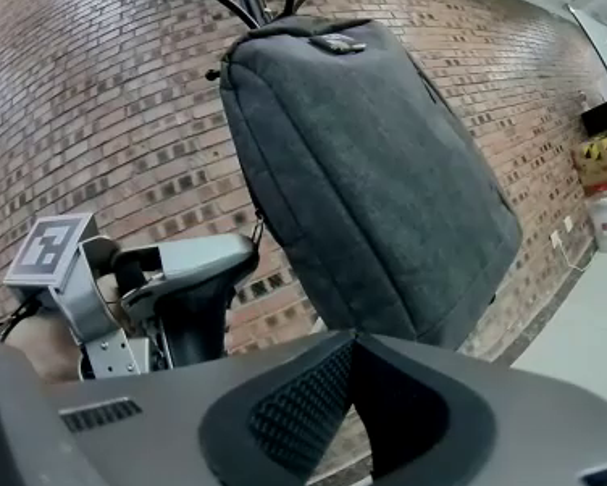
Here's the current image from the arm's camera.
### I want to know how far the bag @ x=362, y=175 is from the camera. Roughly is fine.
0.18m

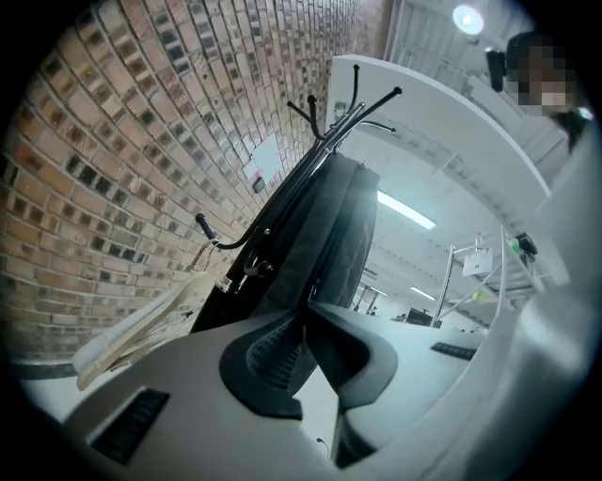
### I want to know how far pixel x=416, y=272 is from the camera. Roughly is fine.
3.44m

